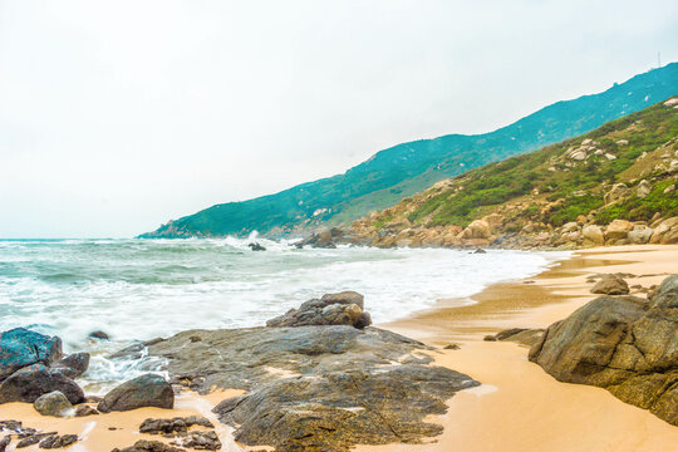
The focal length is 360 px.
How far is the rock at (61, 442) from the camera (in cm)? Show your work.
Edges: (39, 443), (77, 439)
True span ≈ 38.0 cm
Apparent span = √((77 - 39)² + (443 - 439)²) = 38 px
Depth = focal length × true span / apparent span = 360 × 38.0 / 38 = 360.0 cm
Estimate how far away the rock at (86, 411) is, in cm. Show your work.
Edges: (74, 414), (98, 412)
True span ≈ 30.1 cm
Apparent span = √((98 - 74)² + (414 - 412)²) = 24 px
Depth = focal length × true span / apparent span = 360 × 30.1 / 24 = 451.5 cm
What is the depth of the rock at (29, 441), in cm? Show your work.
Edges: (16, 444), (42, 437)
True span ≈ 26.4 cm
Apparent span = √((42 - 16)² + (444 - 437)²) = 27 px
Depth = focal length × true span / apparent span = 360 × 26.4 / 27 = 352.0 cm
